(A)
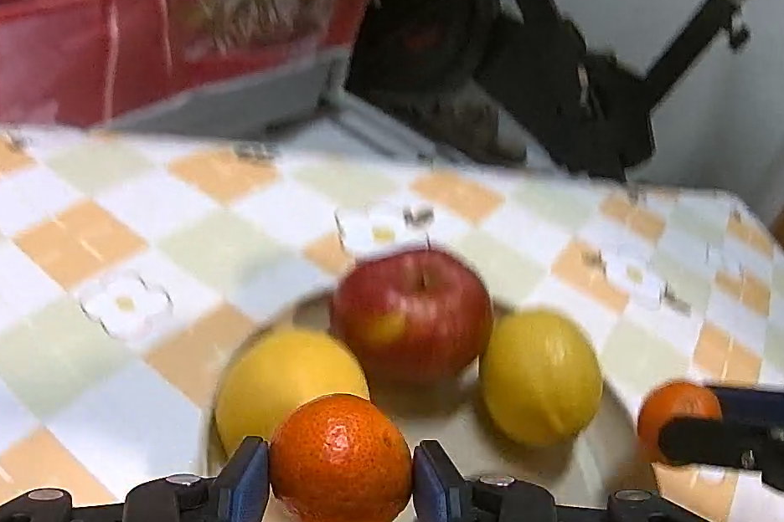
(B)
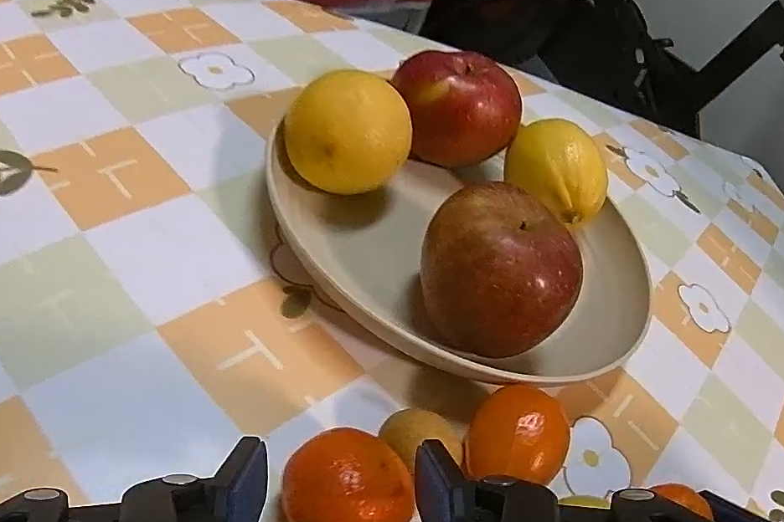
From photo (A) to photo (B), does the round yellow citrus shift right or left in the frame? left
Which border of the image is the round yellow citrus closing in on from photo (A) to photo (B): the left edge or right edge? left edge
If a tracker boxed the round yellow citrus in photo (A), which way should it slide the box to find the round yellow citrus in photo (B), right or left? left
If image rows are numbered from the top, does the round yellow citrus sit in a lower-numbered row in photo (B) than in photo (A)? yes
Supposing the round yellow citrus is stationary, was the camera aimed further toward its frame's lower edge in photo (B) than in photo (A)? yes
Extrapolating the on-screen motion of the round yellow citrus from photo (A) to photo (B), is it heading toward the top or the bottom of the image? the top
